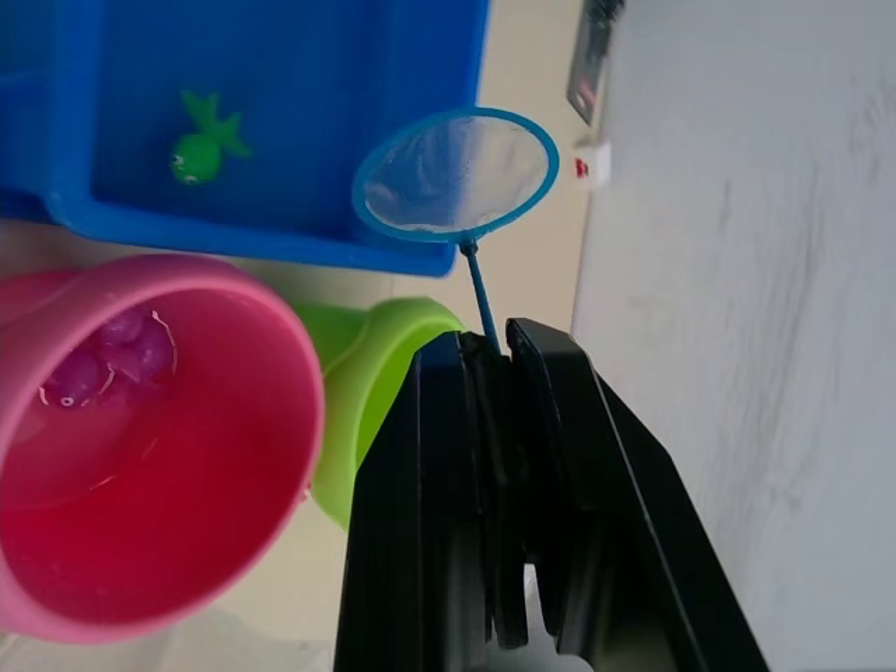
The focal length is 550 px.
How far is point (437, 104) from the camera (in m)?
0.274
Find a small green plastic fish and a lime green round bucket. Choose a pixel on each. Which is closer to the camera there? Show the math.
Small green plastic fish: pixel (198, 154), depth ≈ 20.1 cm
Lime green round bucket: pixel (366, 349), depth ≈ 22.2 cm
Comparison: 20.1 < 22.2
Answer: small green plastic fish
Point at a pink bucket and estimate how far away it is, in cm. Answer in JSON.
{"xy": [142, 504], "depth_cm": 19.3}
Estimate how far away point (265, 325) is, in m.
0.177
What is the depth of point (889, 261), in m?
0.542
